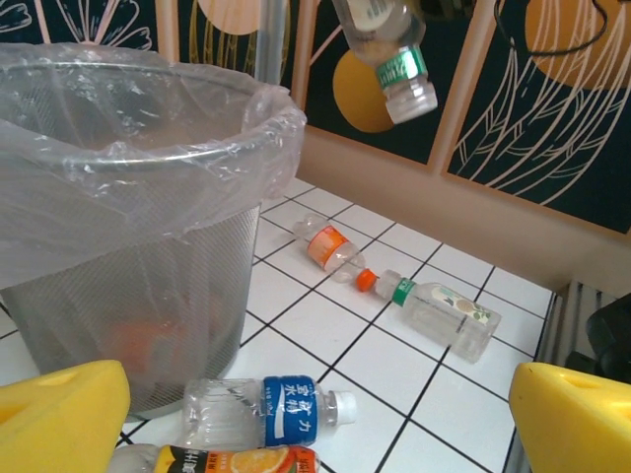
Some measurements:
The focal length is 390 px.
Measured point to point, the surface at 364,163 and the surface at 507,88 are 309 mm apart.
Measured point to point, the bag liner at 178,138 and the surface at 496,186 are 566 mm apart.
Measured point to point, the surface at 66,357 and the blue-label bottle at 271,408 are 176 mm apart.
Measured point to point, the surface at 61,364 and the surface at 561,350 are 601 mm apart.
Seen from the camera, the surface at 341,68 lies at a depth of 808 mm.
